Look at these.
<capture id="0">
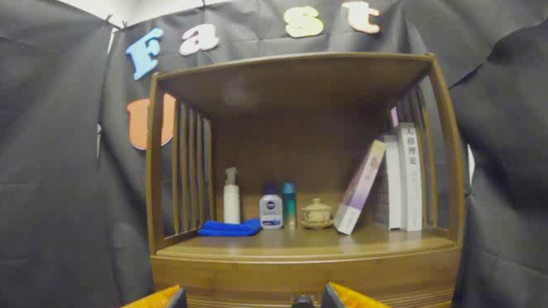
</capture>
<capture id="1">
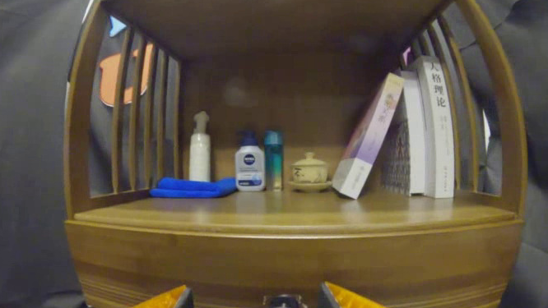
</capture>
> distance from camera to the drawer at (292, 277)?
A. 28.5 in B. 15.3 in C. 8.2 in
C
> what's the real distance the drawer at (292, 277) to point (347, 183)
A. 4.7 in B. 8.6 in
B
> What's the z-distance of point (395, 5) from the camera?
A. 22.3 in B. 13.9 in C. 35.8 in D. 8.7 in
B
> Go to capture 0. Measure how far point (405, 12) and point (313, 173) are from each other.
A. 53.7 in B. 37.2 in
A
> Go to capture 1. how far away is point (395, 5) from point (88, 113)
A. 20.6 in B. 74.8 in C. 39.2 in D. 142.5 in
A
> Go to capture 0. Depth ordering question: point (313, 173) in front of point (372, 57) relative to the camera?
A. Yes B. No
B
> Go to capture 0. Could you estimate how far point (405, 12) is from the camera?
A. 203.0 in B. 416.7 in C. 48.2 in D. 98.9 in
C
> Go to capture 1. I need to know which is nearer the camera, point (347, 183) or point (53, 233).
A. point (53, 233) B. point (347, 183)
B
